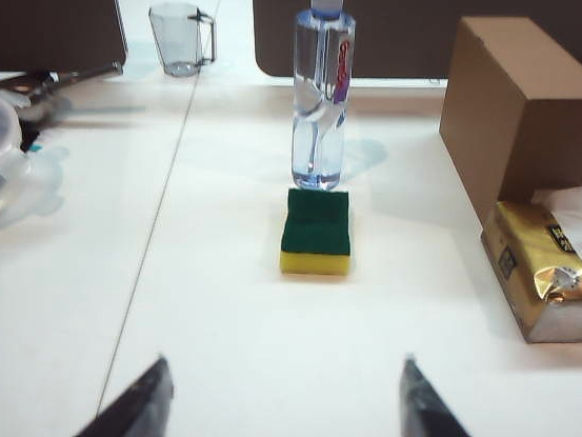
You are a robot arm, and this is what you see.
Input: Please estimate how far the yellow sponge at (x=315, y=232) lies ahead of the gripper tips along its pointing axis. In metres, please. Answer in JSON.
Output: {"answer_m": 0.344}
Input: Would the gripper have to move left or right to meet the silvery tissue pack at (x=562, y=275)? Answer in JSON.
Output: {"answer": "right"}
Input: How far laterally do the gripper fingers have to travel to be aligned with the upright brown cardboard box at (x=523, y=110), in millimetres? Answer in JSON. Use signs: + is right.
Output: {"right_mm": 185}
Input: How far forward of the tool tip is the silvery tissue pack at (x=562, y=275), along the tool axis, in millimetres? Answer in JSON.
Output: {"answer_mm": 262}
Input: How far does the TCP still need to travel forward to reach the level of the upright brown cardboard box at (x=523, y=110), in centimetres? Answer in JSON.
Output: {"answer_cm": 36.3}
